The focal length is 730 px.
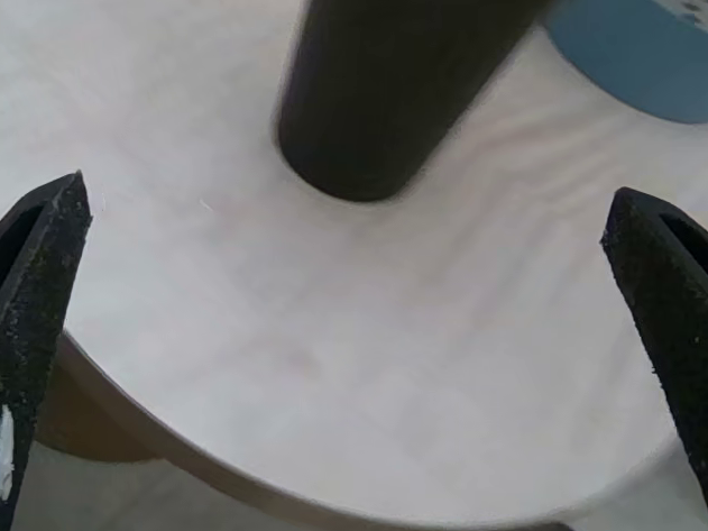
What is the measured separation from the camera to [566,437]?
0.256m

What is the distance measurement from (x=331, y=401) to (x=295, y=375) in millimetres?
14

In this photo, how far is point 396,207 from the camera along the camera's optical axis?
29.0 cm

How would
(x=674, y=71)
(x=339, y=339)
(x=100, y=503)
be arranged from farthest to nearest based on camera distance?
(x=100, y=503), (x=674, y=71), (x=339, y=339)

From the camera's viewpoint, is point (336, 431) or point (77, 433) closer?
point (336, 431)

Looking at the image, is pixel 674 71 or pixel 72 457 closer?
pixel 674 71

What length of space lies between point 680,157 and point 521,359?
0.567 feet

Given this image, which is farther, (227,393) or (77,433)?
(77,433)

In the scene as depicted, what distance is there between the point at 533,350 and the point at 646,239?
0.157 m

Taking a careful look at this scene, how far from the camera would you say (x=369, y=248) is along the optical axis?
0.273 m

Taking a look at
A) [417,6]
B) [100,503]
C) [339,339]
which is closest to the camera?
[417,6]

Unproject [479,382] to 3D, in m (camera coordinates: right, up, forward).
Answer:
(0.042, -0.039, 0.256)

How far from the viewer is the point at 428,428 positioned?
0.239 metres

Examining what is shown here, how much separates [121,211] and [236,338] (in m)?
0.060

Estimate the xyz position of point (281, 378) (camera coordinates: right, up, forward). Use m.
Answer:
(-0.024, -0.035, 0.230)

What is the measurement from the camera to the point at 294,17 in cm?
33.8

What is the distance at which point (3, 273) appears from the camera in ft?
0.329

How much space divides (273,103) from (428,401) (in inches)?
5.39

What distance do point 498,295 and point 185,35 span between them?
169 mm

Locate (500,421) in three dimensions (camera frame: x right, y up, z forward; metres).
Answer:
(0.047, -0.051, 0.250)

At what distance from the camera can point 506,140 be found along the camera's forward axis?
338mm

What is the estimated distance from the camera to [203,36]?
30.9 centimetres

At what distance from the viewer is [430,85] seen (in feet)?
0.763
